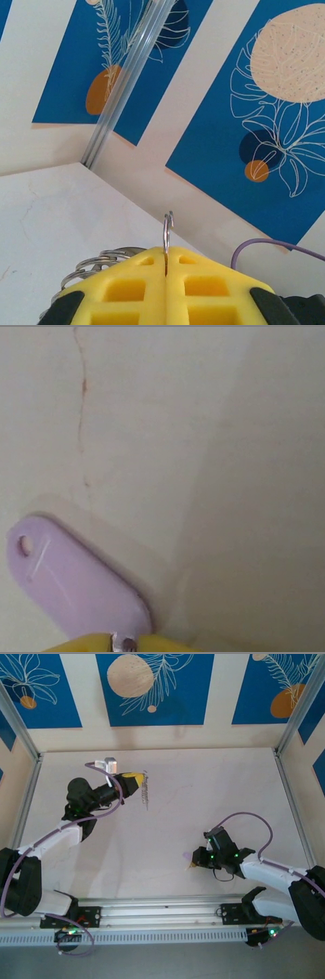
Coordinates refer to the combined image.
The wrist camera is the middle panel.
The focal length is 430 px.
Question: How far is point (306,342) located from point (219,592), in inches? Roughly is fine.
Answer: ~2in

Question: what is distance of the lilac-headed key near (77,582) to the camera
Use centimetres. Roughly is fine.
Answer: ~11cm

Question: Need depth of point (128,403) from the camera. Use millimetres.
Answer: ~96mm

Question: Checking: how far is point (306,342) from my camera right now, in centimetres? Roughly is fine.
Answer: ~8cm

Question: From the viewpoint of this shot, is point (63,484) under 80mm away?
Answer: no

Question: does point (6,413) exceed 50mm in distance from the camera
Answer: yes

